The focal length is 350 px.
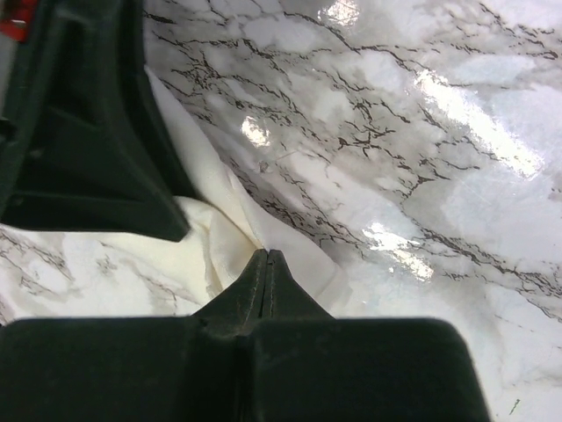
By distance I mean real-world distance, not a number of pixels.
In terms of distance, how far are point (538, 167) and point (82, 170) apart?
0.191 metres

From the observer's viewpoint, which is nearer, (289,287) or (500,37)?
(289,287)

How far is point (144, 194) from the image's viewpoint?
5.78 inches

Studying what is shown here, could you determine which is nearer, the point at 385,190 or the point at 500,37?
the point at 500,37

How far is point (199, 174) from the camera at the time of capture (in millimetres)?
161

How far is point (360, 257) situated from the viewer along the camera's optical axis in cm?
18.8

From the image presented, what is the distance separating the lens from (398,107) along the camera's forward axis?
0.154m

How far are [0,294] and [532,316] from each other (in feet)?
1.248

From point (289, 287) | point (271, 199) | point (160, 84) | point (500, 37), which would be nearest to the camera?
point (289, 287)

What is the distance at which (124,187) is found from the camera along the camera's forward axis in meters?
0.142

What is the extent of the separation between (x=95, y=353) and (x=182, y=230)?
140 mm

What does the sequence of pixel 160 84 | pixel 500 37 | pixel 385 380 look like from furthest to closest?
pixel 160 84
pixel 500 37
pixel 385 380

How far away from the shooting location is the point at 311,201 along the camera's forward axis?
182mm

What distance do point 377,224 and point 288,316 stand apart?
4.39 inches

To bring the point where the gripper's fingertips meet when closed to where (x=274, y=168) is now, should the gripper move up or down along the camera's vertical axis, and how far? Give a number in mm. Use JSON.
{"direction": "up", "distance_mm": 43}

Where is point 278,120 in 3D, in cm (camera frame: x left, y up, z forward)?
(0.2, 4.5, 17.0)

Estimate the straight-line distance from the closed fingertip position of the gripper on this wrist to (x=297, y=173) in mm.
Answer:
51

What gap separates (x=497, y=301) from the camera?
17.8 centimetres

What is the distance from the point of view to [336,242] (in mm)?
188

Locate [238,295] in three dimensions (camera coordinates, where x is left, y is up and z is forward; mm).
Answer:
(12, -23, 95)

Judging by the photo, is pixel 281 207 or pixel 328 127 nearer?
pixel 328 127

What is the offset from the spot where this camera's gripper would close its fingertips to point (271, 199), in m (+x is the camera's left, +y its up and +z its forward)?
(0.000, 0.027, 0.038)

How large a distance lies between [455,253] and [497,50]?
94 mm

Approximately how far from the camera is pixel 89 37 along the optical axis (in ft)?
0.310

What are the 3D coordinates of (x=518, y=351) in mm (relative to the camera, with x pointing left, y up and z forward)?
(-129, -76, 186)

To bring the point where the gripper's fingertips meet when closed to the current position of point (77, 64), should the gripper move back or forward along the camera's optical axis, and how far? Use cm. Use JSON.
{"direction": "back", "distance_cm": 4.9}

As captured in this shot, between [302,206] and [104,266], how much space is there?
0.152m
